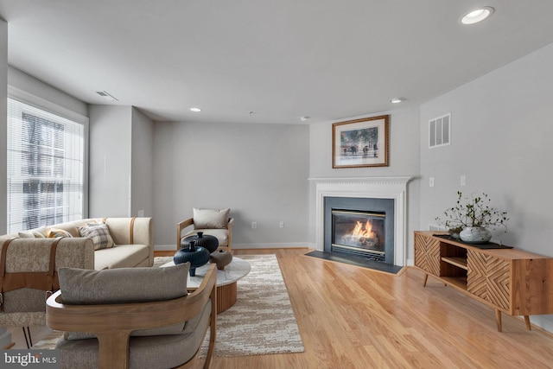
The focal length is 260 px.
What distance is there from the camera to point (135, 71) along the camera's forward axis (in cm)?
271

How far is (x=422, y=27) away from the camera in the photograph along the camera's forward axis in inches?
75.6

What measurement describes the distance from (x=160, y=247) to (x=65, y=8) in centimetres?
387

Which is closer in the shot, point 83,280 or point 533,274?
point 83,280

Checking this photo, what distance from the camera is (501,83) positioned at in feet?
8.50

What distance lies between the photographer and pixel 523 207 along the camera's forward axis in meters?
2.40

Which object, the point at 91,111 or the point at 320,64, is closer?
the point at 320,64

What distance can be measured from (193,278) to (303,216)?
3.03 m

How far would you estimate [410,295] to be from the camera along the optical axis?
9.58ft

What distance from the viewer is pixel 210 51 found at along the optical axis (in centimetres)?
230

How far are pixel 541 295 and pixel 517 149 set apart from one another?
127 centimetres

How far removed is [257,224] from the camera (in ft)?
16.4

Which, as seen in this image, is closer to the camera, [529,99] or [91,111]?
[529,99]

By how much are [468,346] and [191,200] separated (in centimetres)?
428

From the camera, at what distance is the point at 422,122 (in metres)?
3.86

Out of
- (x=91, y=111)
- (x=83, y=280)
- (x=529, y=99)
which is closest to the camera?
(x=83, y=280)

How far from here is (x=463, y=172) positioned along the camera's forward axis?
10.1ft

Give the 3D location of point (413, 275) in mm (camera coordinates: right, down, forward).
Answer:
(1858, 1231, 3572)

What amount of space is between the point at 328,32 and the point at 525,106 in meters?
1.95

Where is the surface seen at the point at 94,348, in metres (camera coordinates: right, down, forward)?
(-0.81, 0.73, 1.17)

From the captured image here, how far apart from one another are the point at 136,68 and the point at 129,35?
0.65 m

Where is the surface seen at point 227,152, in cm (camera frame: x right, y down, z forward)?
(-92, -60, 494)

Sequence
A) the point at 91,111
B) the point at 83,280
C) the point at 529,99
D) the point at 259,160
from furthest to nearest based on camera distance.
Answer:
the point at 259,160 → the point at 91,111 → the point at 529,99 → the point at 83,280
